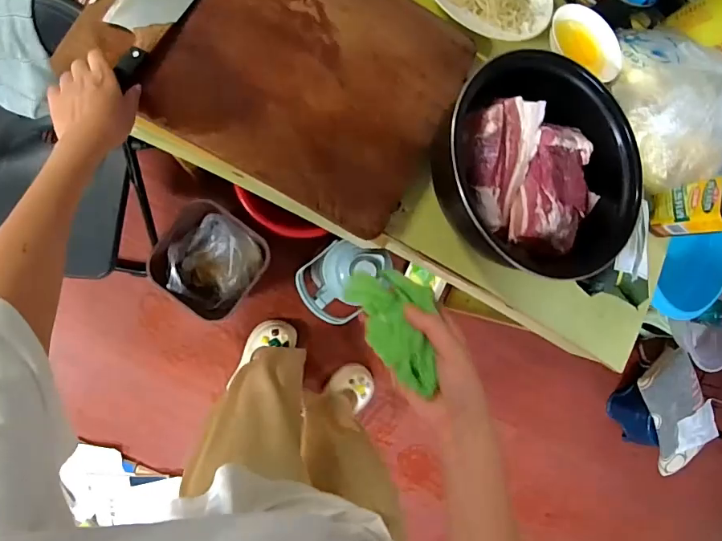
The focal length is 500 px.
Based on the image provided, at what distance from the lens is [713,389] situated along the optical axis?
1.344 meters

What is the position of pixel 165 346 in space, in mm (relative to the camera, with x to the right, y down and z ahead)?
(-532, 208, 1269)

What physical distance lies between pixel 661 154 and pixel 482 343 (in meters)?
1.025

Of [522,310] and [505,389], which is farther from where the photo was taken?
[505,389]

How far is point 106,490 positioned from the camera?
121.2cm

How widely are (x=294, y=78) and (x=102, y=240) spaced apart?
0.555m

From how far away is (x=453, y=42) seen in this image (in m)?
0.585

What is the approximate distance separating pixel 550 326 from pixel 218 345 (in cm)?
92.1

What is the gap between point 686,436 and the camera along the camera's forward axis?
133.0cm

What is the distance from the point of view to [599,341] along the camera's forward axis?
659 millimetres

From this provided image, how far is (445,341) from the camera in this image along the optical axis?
0.412m

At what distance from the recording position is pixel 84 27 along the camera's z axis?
1.569ft

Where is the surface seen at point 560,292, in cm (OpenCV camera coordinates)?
(28.6, 2.8, 66.2)

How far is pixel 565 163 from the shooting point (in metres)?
0.527

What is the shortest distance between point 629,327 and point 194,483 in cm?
64.0

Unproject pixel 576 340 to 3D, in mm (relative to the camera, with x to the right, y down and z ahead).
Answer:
(315, 95, 662)

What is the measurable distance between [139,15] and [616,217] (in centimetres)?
59.4

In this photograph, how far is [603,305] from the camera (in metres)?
0.657

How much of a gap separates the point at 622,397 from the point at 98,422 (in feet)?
5.499
